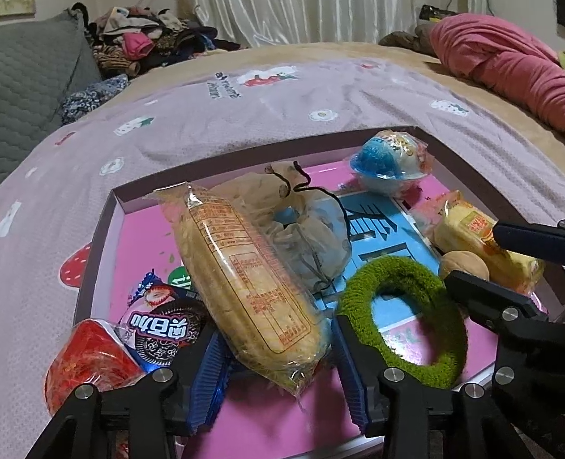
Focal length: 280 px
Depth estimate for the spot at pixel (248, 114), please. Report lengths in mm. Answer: About 350 mm.
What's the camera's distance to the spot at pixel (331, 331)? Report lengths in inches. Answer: Its depth is about 4.1 in.
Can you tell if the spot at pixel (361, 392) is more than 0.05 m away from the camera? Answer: Yep.
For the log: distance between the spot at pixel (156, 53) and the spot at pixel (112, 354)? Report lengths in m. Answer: The distance is about 1.664 m.
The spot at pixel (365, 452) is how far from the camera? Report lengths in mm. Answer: I'd say 82 mm.
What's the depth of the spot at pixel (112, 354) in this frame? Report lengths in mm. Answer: That's 90 mm.
